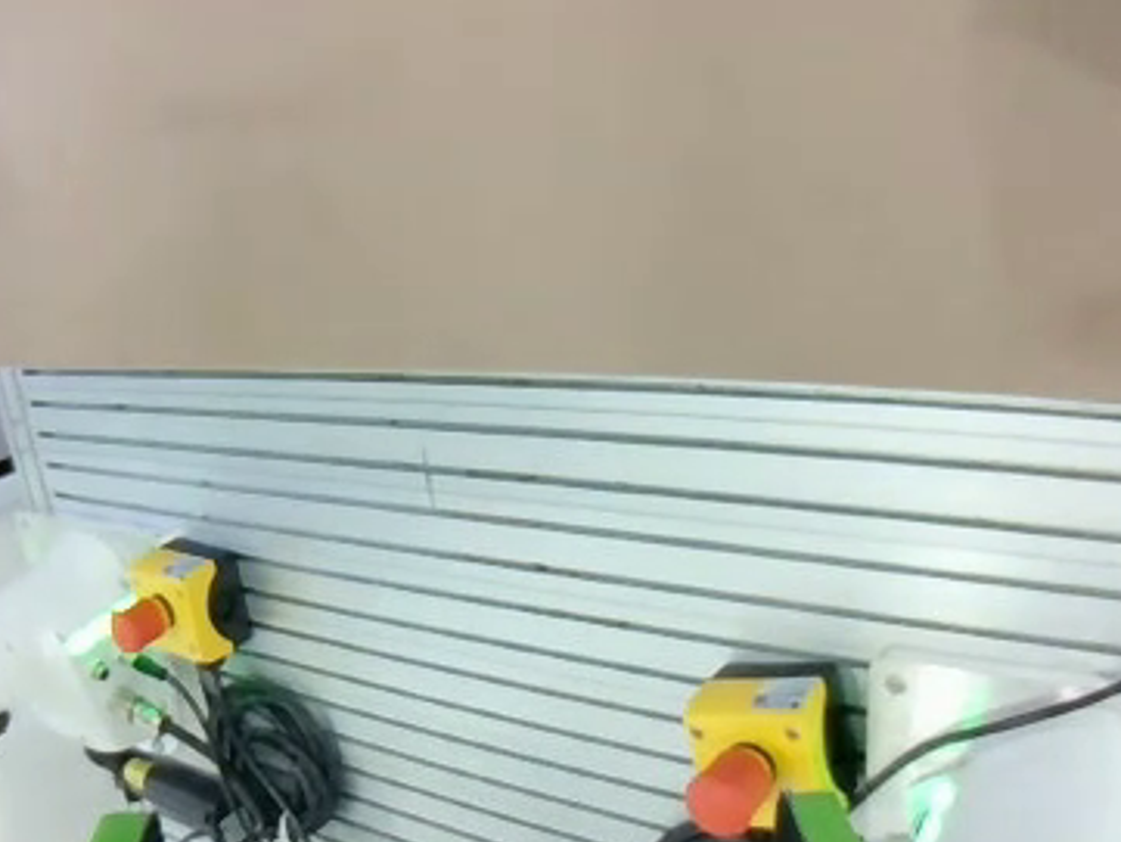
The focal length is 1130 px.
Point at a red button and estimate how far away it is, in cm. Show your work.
Location: (725, 796)
Opposite edges: (698, 826), (766, 758)
Apparent span = sqrt((766 - 698)**2 + (826 - 758)**2) = 96 px
Actual span ~ 5.0 cm
Depth = focal length * actual span / apparent span = 1130 * 5.0 / 96 = 58.9 cm
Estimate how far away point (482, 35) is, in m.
0.424
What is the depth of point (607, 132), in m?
0.411
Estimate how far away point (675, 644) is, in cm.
65.7
